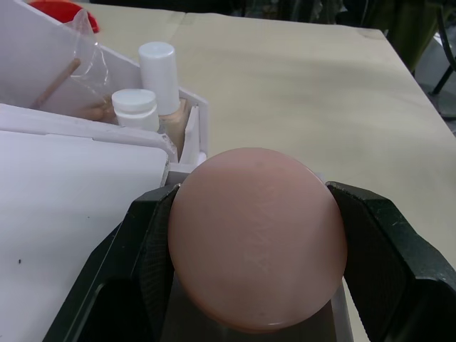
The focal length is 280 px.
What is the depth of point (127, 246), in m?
0.061
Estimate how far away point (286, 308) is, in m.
0.068
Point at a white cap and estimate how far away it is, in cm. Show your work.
Location: (157, 55)
Opposite edges: (155, 42), (163, 114)
Size in pixels = sqrt((163 - 155)^2 + (114 - 42)^2) = 72 px
Physical size ≈ 4.8 cm
Depth = focal length * physical size / size in pixels = 280 * 4.8 / 72 = 18.7 cm
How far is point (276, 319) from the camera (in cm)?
6.6
